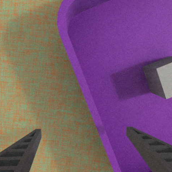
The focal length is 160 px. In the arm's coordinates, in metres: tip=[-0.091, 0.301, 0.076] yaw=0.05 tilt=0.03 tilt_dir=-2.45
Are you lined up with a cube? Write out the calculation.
Cube: at (170, 76)
Where the gripper would land: (80, 107)
Offset right in the image ≈ 0.086 m
Offset up in the image ≈ 0.041 m
Image right, in the arm's axes = (cos(yaw), sin(yaw)) = (cos(0.05), sin(0.05)) = (0.999, 0.050)
Image up, in the arm's axes = (-sin(yaw), cos(yaw)) = (-0.050, 0.999)
Move = offset right * image right + offset up * image up = 0.086 * (0.999, 0.050) + 0.041 * (-0.050, 0.999) = (0.084, 0.045) m
Goal = tip + move = (-0.091, 0.301) + (0.084, 0.045) = (-0.007, 0.346) m
Distance to move = sqrt(0.084^2 + 0.045^2) = 0.095 m
Lined up (within 0.02 m)? 0.095 >= 0.02, so no
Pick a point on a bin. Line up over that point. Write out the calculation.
Bin: at (122, 81)
Where the gripper would land: (80, 107)
Offset right in the image ≈ 0.050 m
Offset up in the image ≈ 0.033 m
Image right, in the arm's axes = (cos(yaw), sin(yaw)) = (cos(0.05), sin(0.05)) = (0.999, 0.050)
Image up, in the arm's axes = (-sin(yaw), cos(yaw)) = (-0.050, 0.999)
Move = offset right * image right + offset up * image up = 0.050 * (0.999, 0.050) + 0.033 * (-0.050, 0.999) = (0.048, 0.035) m
Goal = tip + move = (-0.091, 0.301) + (0.048, 0.035) = (-0.043, 0.336) m
Distance to move = sqrt(0.048^2 + 0.035^2) = 0.059 m
Lined up to begin with (within 0.02 m)? 0.059 >= 0.02, so no
